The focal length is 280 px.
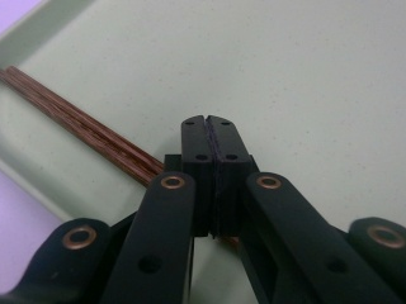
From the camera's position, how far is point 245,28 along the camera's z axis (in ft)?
0.478

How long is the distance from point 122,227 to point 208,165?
2.9 cm

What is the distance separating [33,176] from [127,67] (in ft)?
0.210

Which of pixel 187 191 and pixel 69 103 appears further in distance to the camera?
pixel 69 103

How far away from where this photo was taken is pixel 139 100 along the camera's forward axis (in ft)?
0.407

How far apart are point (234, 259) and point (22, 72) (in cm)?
12.1

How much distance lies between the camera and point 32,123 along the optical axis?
11.5 centimetres

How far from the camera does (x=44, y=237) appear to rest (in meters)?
0.101

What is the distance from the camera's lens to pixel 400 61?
0.145 m

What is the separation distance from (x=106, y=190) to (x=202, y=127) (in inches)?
1.82

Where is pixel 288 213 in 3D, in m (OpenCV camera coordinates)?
(0.020, 0.014, 0.065)

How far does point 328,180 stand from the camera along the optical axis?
117 mm

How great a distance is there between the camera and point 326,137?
125mm

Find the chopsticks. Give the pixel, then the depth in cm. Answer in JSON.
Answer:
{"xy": [77, 127], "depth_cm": 11.0}

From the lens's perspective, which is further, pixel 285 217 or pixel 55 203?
pixel 55 203

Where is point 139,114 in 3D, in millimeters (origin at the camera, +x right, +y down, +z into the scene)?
(-29, -17, 121)

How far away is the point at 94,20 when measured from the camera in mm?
139
